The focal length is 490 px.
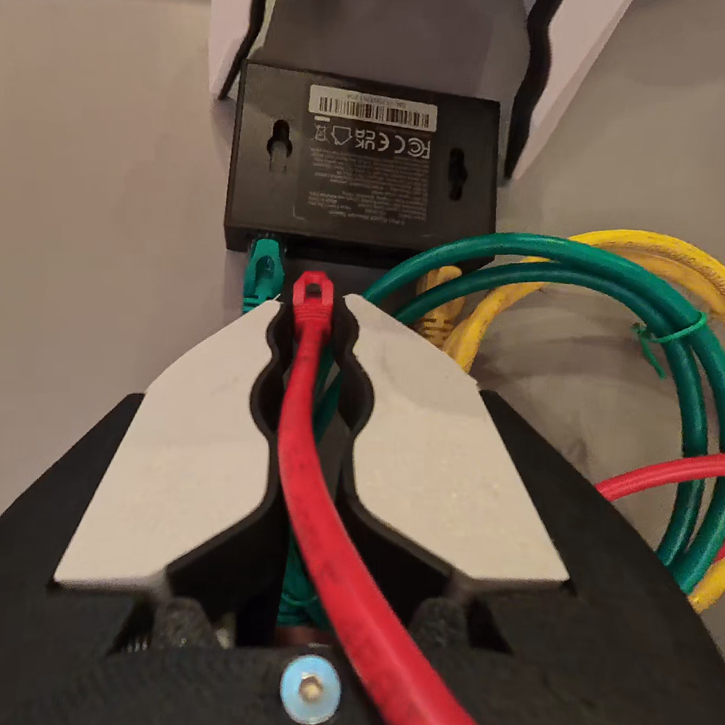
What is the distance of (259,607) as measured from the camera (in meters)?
0.140

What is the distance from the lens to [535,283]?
6.14 inches

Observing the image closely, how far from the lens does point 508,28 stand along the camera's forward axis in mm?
191

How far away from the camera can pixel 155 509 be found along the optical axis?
6.9cm

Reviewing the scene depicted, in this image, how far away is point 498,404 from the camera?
0.308 ft

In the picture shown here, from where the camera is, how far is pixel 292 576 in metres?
0.135

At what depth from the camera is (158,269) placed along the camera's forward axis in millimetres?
153

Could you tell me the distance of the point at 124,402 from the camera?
87 mm

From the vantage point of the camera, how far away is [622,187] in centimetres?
19.7

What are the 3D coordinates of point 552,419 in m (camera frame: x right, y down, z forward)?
(0.066, 0.020, 0.183)

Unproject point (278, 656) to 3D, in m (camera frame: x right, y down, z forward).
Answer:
(-0.009, 0.031, 0.052)

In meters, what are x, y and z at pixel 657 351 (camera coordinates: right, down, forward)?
(0.106, -0.004, 0.193)
